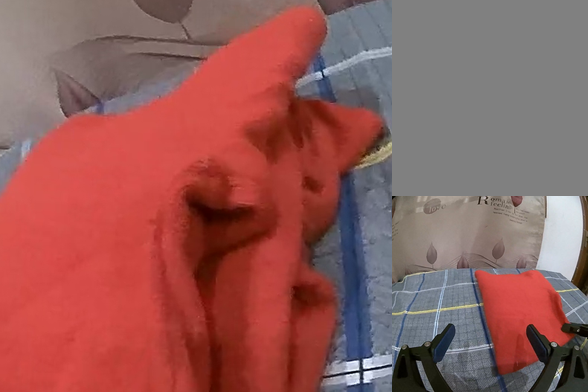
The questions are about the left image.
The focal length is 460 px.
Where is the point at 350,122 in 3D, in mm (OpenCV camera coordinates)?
(74, -38, 214)

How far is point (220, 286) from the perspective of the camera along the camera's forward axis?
13.9 cm

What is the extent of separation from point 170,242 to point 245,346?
3.6 centimetres

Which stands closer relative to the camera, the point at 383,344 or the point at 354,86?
the point at 383,344

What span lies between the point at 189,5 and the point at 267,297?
1.010ft

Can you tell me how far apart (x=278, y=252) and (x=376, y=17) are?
0.25 m

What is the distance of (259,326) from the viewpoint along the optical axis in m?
0.13

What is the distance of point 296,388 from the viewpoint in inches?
4.86

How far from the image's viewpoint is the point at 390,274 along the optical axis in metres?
0.15

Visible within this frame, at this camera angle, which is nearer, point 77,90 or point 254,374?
point 254,374

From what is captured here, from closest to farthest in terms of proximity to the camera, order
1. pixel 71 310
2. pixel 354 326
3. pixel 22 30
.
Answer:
pixel 354 326
pixel 71 310
pixel 22 30

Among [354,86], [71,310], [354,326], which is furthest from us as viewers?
[354,86]

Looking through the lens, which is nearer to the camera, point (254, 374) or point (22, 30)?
point (254, 374)

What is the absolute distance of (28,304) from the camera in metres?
0.18

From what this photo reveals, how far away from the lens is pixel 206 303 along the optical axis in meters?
0.14

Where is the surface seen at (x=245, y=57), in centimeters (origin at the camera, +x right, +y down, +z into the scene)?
(2.3, -6.8, 21.5)

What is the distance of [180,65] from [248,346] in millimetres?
336

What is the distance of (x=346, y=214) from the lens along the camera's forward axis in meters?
0.18

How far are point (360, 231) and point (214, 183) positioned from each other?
6.9cm

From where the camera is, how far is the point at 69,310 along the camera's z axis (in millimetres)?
165

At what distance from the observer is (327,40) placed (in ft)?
1.05

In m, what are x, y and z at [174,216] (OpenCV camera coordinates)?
(-0.006, 0.006, 0.132)

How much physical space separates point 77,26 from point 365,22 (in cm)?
25.0
